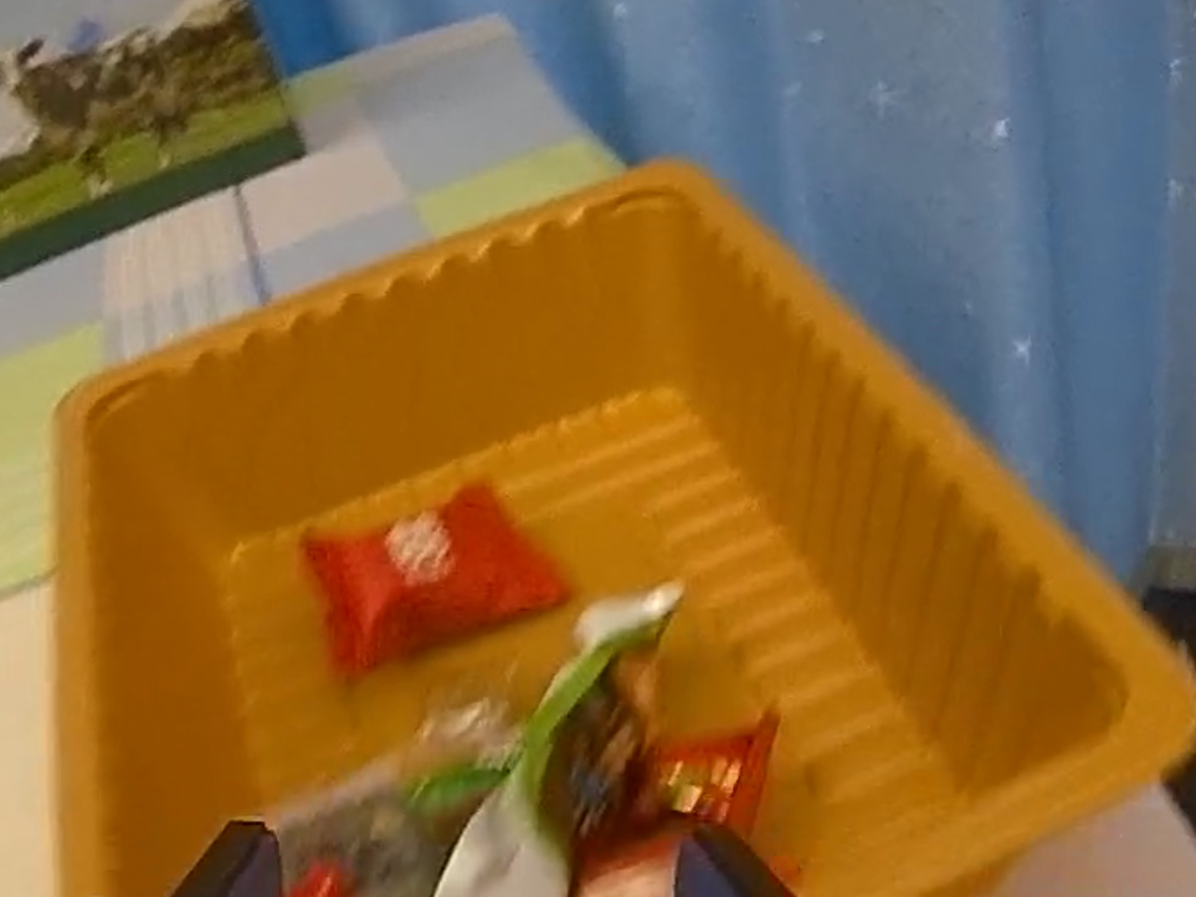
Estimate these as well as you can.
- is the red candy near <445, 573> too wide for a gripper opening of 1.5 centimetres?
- yes
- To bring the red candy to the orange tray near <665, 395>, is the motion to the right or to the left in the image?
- right
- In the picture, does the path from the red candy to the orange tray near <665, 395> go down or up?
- up
